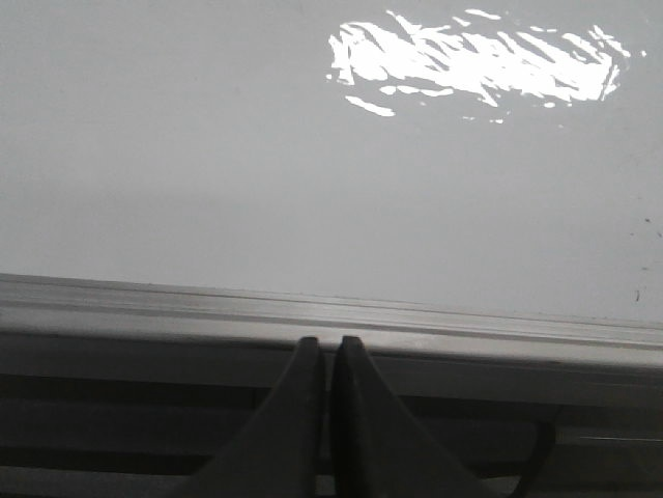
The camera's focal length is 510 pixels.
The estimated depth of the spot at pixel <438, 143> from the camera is 20.4 cm.
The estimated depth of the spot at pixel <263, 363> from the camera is 17.9 cm.
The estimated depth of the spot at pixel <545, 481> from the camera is 22.1 cm.
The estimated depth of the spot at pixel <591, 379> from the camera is 19.2 cm.
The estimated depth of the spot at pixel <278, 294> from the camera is 19.0 cm.
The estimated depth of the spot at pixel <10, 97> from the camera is 19.0 cm.
